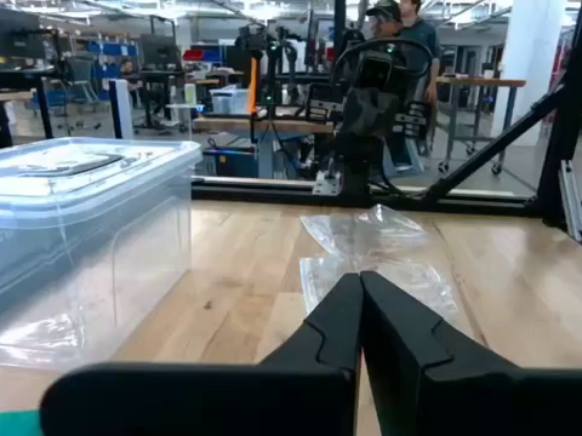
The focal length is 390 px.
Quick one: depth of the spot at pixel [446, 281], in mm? 480 millimetres
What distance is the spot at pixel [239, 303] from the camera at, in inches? 17.3 inches
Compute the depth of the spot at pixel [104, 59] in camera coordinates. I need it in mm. 4667 millimetres
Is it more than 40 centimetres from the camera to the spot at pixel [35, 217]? Nope
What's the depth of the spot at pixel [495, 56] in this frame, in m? 4.447 metres
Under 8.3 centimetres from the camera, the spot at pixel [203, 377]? Yep
